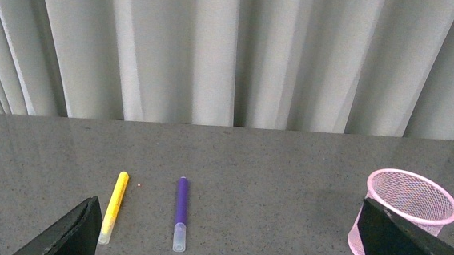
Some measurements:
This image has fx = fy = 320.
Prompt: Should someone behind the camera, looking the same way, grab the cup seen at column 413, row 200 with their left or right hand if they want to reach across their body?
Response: Left.

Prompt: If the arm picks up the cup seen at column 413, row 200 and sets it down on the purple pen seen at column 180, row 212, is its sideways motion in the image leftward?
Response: Yes.

